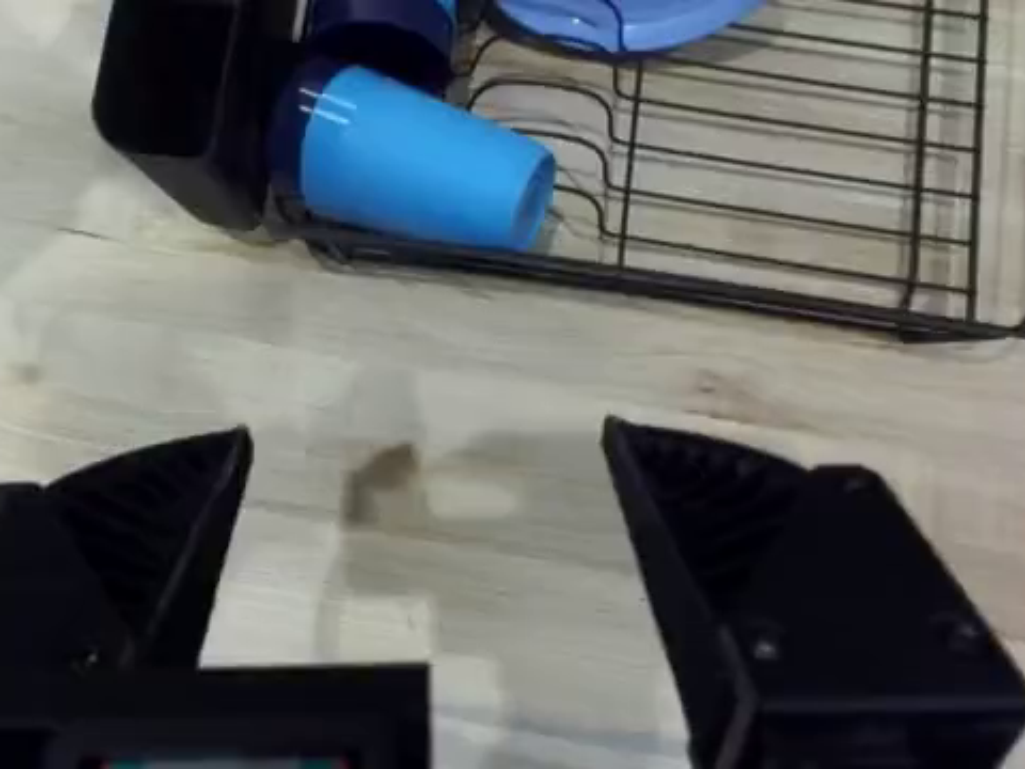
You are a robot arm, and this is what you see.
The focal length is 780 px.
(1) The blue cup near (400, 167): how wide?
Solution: ~6.2 cm
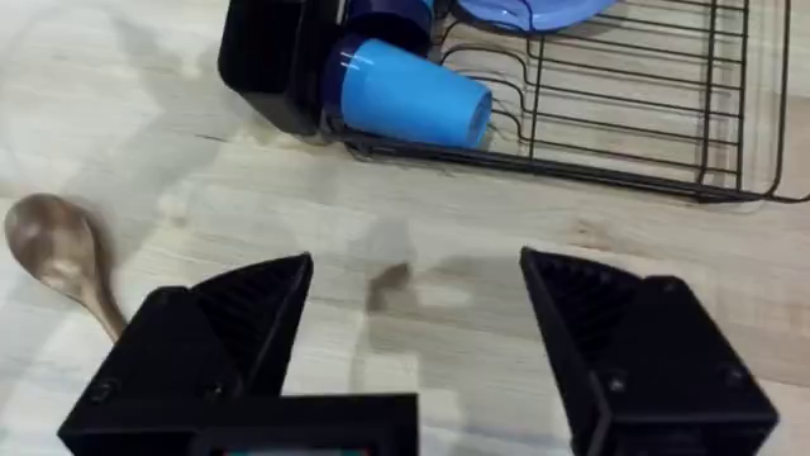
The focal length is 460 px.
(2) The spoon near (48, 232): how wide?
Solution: ~5.6 cm
